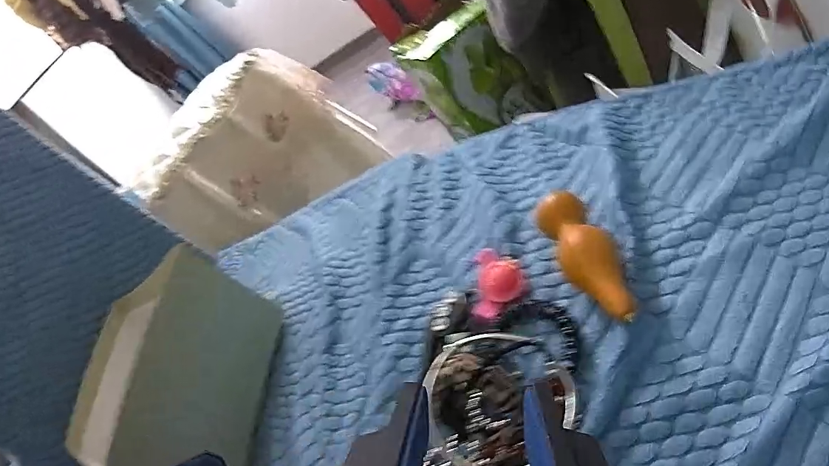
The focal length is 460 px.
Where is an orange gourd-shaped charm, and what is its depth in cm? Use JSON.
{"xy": [589, 261], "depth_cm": 20.6}
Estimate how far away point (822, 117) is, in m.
0.19
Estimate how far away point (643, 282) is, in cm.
20.8
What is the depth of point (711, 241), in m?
0.20
